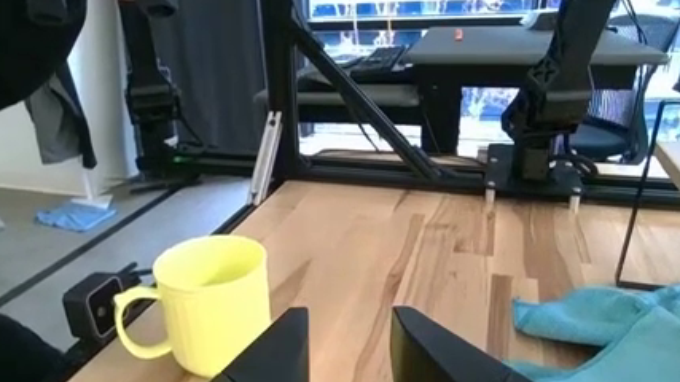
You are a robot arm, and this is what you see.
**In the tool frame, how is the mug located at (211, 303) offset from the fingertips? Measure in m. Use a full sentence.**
Using the gripper's own axes, the move from the fingertips to the mug located at (211, 303) is 0.080 meters to the left, 0.114 meters down and 0.231 meters forward.

